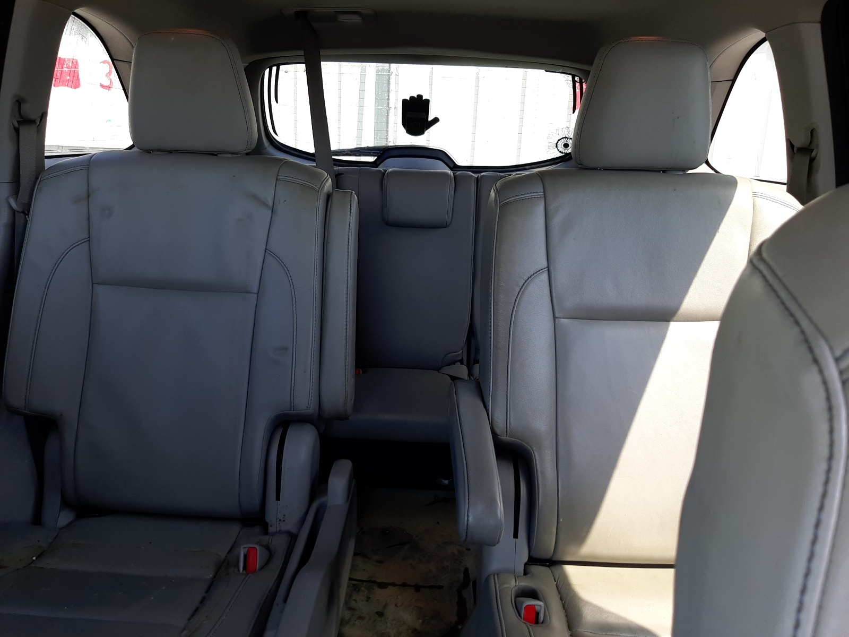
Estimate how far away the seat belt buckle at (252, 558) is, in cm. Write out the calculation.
Endpoints: (252, 543), (252, 573)
Physical size: about 4.5 cm
Size in pixels = 573 - 543 = 30 px
Focal length: about 640 px
Depth = focal length * physical size / size in pixels = 640 * 4.5 / 30 = 96.0 cm
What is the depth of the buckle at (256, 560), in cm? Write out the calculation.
Endpoints: (251, 543), (251, 573)
Physical size: about 4.5 cm
Size in pixels = 573 - 543 = 30 px
Depth = focal length * physical size / size in pixels = 640 * 4.5 / 30 = 96.0 cm
